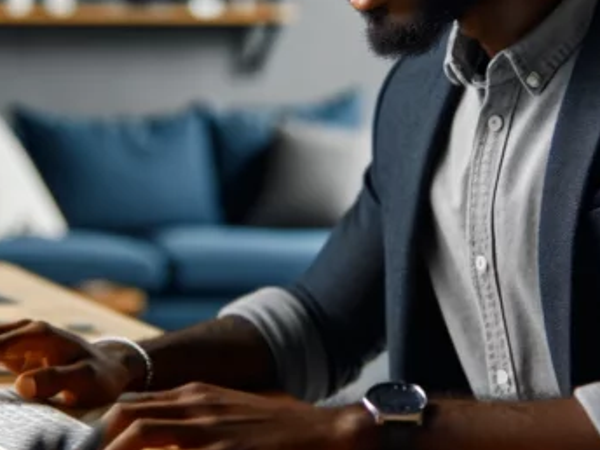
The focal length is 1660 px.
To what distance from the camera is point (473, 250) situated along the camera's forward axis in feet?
5.26

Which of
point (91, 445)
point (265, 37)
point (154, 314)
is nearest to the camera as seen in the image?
point (91, 445)

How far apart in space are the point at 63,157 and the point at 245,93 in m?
0.76

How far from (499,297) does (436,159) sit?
163 millimetres

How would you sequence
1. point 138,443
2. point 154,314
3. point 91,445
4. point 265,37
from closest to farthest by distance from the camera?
point 91,445, point 138,443, point 154,314, point 265,37

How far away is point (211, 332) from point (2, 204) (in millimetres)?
3221

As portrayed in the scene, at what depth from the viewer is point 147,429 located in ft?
3.84

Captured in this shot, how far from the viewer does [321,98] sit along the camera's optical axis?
565cm

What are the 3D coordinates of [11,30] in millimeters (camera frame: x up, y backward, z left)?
(632, -5364, 938)

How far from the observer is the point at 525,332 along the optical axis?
1.57 meters

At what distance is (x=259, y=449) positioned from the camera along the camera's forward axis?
1.17 m

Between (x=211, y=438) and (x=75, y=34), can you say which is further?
(x=75, y=34)

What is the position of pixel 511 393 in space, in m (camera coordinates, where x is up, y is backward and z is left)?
(-0.16, -1.58, -0.20)

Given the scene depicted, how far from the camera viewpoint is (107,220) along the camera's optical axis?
508 centimetres

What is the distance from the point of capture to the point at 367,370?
1862mm

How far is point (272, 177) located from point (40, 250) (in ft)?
2.75

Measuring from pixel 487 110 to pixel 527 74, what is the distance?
0.21ft

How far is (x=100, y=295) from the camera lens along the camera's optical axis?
14.5 feet

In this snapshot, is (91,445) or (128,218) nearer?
(91,445)

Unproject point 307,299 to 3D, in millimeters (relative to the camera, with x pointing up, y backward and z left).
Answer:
(-78, -1753, -8)

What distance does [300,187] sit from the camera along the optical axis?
199 inches

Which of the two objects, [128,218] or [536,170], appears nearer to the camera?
[536,170]

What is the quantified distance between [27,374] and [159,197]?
12.1 feet
